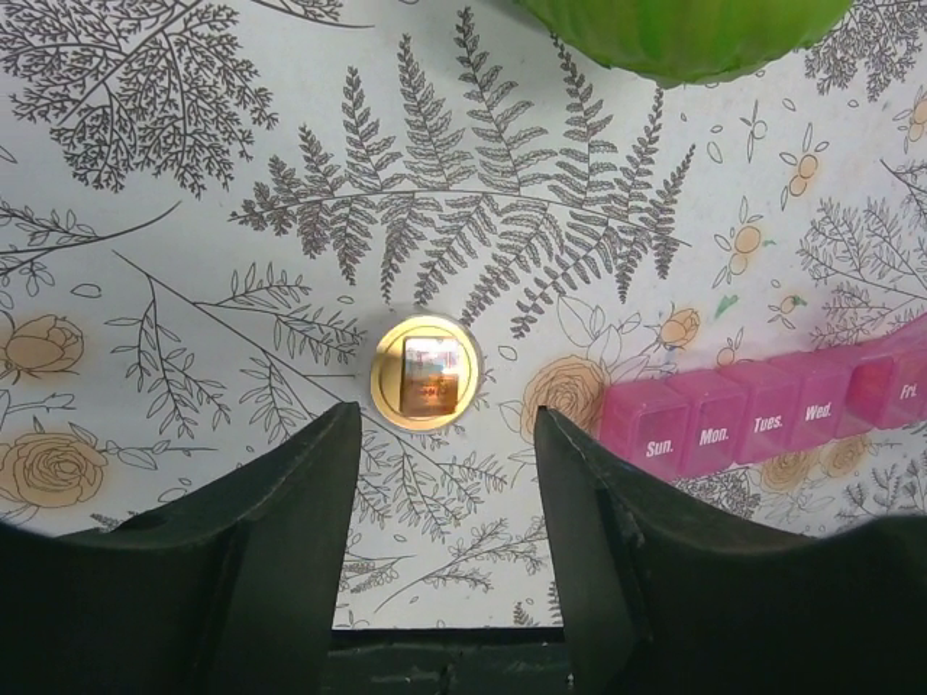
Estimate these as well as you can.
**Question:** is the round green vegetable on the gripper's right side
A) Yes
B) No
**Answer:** A) Yes

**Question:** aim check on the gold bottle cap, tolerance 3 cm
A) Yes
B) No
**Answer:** A) Yes

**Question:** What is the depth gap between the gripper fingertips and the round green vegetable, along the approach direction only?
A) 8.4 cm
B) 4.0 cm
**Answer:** B) 4.0 cm

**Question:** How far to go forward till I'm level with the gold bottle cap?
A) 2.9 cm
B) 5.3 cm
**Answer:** A) 2.9 cm

